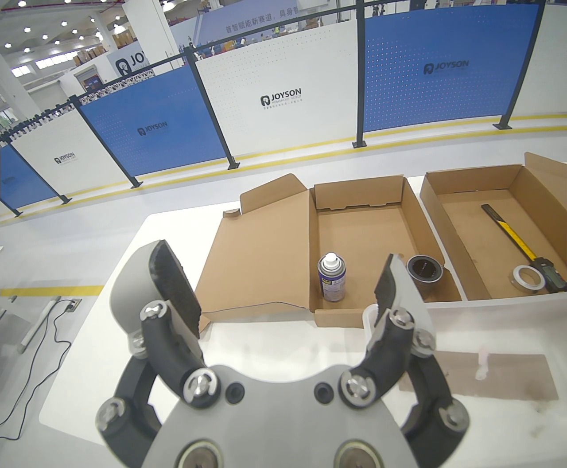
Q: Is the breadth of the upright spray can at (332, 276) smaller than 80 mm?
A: Yes.
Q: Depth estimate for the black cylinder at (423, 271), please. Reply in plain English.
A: About 331 mm.
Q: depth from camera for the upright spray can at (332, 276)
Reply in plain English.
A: 325 mm, roughly.
